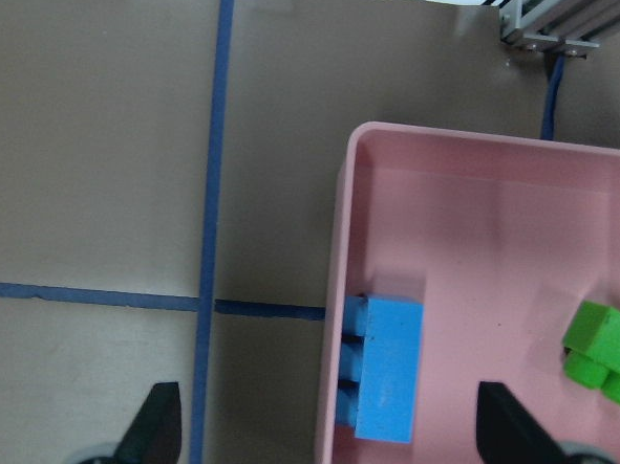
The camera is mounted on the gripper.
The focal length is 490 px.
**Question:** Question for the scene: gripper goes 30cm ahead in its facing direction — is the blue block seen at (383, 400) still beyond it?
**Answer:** no

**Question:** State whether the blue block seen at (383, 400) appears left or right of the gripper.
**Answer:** Hmm, right.

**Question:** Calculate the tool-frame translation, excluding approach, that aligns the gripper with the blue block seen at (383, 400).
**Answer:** It's 4.6cm to the right and 8.6cm down in the gripper's frame.

